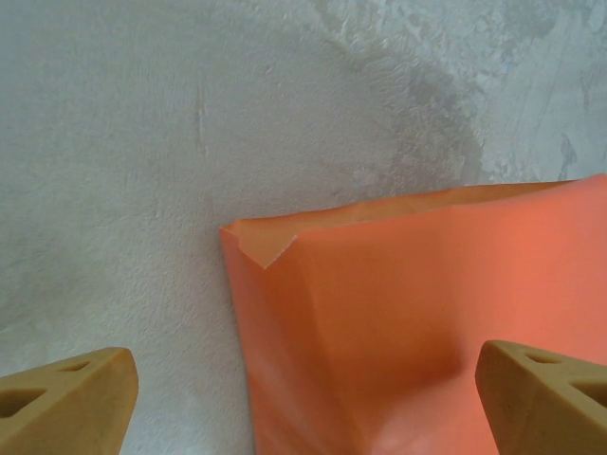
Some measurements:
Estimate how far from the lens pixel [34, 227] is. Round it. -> ~0.10 m.
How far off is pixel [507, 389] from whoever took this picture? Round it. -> ~0.08 m.
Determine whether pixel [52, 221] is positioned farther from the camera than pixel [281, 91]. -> No.
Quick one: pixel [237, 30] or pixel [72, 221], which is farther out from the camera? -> Pixel [237, 30].
